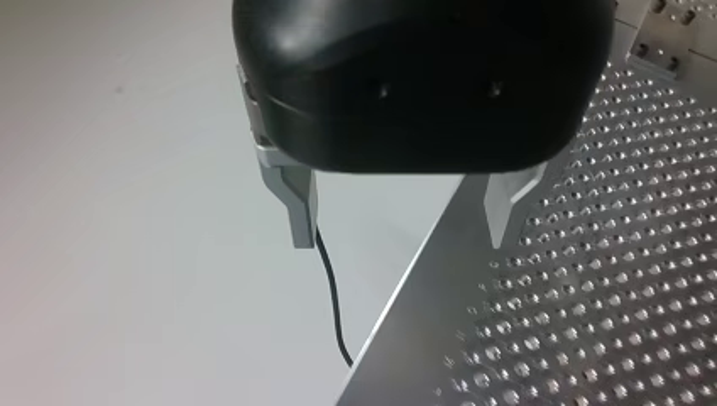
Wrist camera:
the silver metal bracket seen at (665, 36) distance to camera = 19.8 inches.
